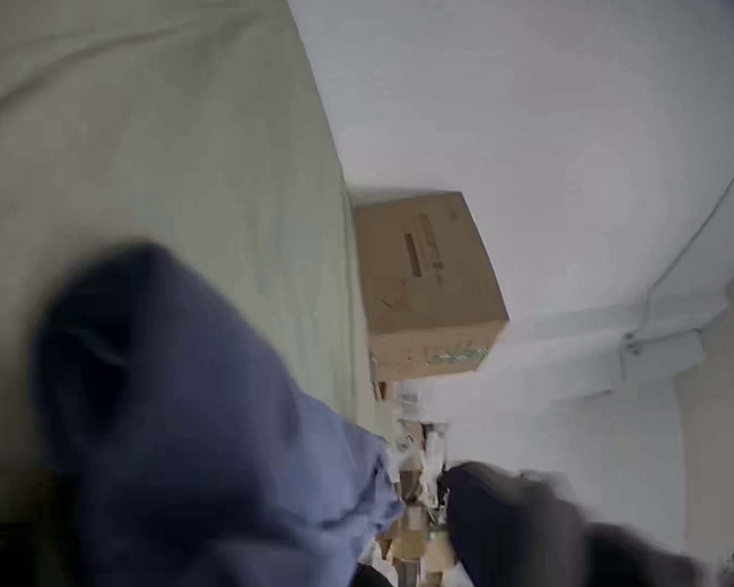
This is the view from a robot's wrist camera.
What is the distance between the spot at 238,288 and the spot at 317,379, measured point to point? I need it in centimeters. roughly 14.8 cm
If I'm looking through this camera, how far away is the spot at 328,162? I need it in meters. Estimated at 0.675 m.
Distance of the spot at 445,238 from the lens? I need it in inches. Roughly 46.4 in.
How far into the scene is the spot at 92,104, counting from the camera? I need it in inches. It's roughly 2.2 in from the lens.
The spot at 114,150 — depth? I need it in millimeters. The camera is 67 mm from the spot at 114,150.
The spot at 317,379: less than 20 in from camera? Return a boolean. True
